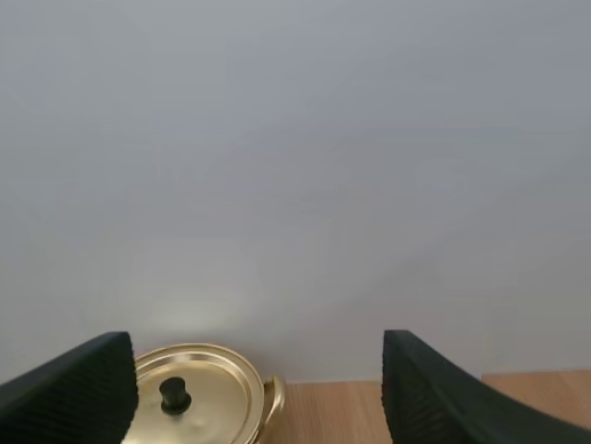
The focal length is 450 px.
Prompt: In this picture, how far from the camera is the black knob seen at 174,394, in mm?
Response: About 399 mm.

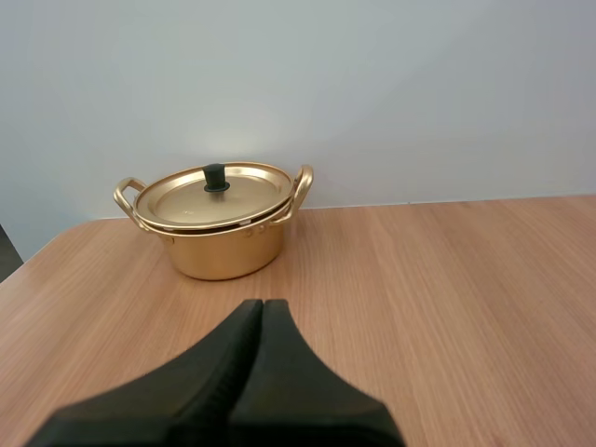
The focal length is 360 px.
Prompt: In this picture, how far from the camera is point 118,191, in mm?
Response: About 370 mm.

